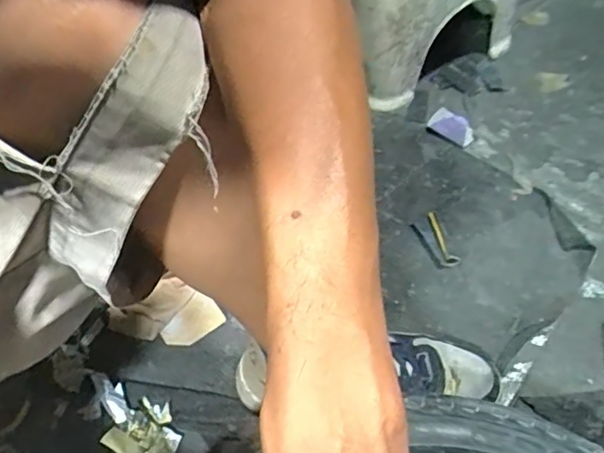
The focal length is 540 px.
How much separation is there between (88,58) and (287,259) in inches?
4.43

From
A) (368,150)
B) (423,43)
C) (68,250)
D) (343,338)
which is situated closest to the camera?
(343,338)

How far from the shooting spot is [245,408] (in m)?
0.571

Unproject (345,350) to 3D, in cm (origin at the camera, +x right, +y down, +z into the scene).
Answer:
(1.6, 4.5, 19.7)

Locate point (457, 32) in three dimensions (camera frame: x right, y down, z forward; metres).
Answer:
(0.262, -0.327, 0.910)

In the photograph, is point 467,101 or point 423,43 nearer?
point 423,43

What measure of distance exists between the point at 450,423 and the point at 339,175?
11.51 inches

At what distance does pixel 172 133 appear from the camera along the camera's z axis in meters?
0.237

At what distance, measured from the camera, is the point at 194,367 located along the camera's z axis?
23.75 inches

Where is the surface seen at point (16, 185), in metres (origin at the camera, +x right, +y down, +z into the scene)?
(-0.128, -0.019, 0.241)

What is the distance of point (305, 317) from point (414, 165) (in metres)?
0.610

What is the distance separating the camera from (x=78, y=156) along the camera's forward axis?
9.50 inches

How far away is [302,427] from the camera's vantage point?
0.619ft

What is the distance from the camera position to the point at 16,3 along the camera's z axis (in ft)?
0.648

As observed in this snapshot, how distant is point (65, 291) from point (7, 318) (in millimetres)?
34

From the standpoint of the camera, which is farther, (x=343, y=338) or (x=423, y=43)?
(x=423, y=43)

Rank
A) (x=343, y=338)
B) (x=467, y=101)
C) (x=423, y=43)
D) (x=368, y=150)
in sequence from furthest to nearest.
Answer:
(x=467, y=101)
(x=423, y=43)
(x=368, y=150)
(x=343, y=338)

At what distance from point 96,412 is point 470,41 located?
801 millimetres

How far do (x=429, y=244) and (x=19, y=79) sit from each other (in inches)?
22.00

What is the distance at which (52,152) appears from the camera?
0.238 m

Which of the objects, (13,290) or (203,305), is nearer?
(13,290)

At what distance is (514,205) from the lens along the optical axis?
73.3 centimetres

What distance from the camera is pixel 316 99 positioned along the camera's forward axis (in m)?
0.218
